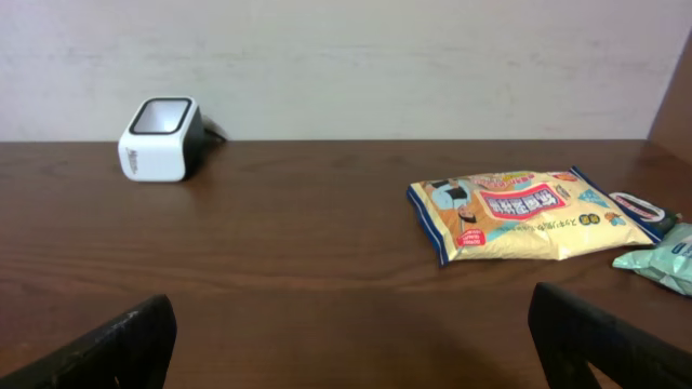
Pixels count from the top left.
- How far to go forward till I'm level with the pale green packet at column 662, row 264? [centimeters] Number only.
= 19
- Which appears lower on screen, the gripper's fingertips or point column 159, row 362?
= Point column 159, row 362.
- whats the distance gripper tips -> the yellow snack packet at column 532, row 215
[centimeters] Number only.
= 33
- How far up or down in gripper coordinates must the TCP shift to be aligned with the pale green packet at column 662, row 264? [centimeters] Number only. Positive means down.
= 12
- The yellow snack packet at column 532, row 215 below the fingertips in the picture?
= Nope.
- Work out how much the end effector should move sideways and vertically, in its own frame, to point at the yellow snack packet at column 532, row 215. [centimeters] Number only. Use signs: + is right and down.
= 20, 10
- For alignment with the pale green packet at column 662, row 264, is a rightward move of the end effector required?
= Yep.
